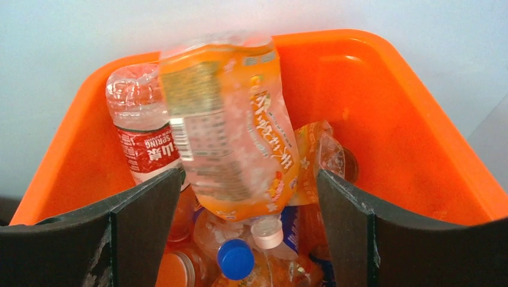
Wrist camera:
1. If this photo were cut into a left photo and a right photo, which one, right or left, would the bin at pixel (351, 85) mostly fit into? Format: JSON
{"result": "right"}
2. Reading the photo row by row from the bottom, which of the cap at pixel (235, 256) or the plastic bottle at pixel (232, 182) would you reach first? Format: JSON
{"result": "the cap"}
